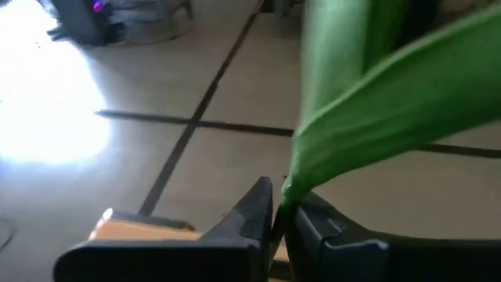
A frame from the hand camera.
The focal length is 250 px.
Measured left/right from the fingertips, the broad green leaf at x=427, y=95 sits 0.038 metres to the right.
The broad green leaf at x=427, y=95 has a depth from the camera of 0.069 metres.
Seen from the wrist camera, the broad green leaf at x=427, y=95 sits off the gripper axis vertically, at 0.044 metres up.
